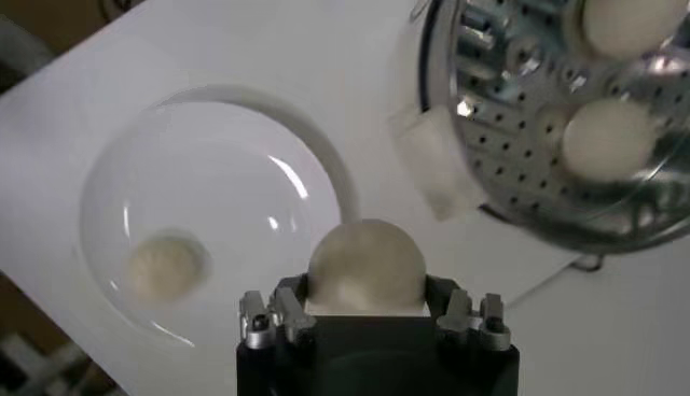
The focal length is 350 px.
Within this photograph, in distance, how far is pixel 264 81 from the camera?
42.9cm

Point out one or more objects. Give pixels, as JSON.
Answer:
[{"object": "held baozi", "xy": [367, 266]}]

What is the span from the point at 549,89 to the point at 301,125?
0.274m

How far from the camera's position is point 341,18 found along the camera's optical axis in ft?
1.390

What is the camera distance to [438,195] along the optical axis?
281 mm

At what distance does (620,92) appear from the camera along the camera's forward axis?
0.332 metres

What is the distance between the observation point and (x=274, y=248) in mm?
473

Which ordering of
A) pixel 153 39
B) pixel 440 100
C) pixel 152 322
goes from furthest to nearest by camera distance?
1. pixel 152 322
2. pixel 153 39
3. pixel 440 100

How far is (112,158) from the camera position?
1.383 ft

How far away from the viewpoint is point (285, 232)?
469mm

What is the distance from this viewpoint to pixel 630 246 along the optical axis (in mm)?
296

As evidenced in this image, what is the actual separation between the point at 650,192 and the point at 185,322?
1.858ft

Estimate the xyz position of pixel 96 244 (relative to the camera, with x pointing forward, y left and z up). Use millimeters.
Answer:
(442, 319, -57)

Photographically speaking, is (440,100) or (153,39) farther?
(153,39)

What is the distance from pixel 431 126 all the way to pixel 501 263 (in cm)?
34.4

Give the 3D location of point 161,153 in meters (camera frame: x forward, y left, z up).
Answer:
(0.427, 0.228, 0.056)

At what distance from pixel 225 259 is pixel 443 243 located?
0.992ft

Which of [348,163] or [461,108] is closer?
[461,108]
